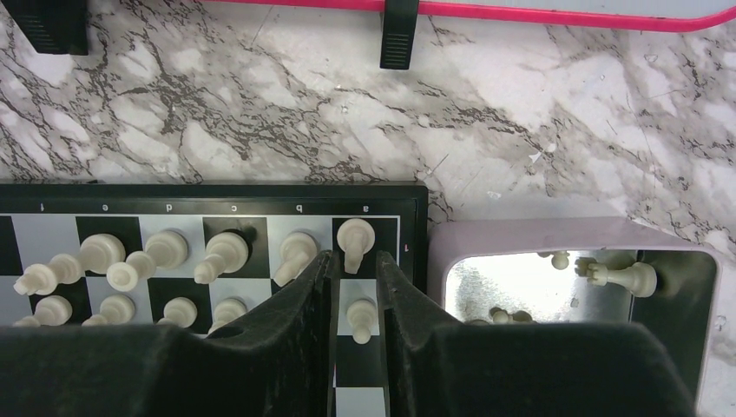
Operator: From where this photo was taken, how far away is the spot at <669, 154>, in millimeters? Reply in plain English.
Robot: The spot at <669, 154> sits 191mm from the camera.
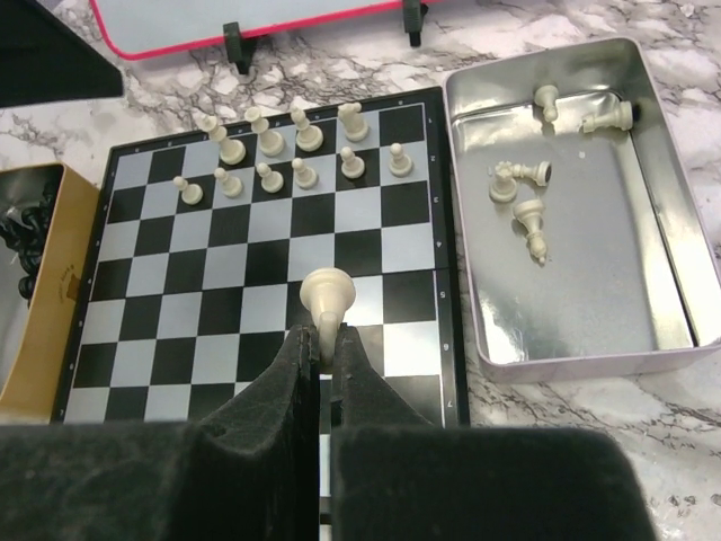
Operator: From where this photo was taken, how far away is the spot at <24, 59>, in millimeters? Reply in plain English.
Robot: The spot at <24, 59> sits 202mm from the camera.
